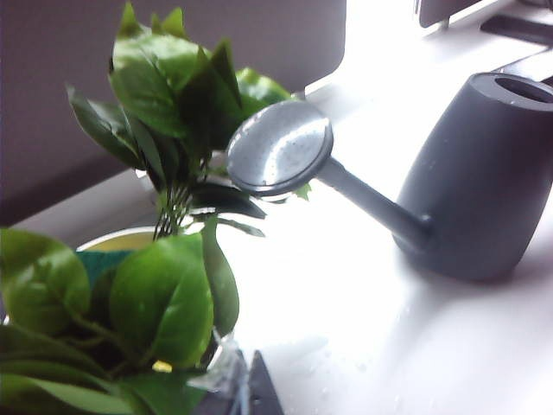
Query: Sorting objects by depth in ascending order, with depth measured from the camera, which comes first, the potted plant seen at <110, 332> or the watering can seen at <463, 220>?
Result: the potted plant
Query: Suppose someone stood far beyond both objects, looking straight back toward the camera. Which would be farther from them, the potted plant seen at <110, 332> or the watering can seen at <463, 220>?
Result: the potted plant
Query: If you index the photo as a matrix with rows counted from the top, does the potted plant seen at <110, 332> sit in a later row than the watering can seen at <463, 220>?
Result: yes
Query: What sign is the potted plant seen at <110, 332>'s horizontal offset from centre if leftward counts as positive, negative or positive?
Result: positive
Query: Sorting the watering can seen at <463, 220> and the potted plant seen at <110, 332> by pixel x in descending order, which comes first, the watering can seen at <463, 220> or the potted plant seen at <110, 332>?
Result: the watering can
